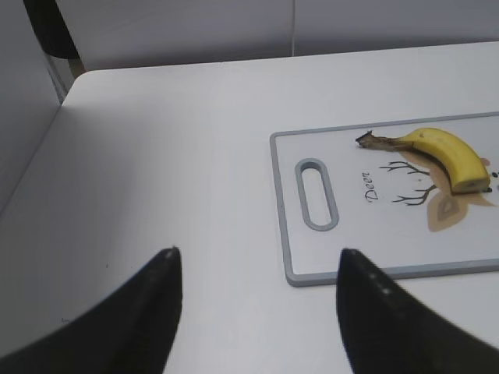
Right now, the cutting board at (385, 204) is 14 in from the gripper tips.
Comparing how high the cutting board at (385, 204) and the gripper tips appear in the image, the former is higher.
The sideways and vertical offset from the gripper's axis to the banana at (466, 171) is 9 in right and 3 in down.
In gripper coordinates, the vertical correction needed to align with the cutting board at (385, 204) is 4 in down.
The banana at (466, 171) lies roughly 15 in from the fingertips.
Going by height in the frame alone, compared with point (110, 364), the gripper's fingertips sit higher.
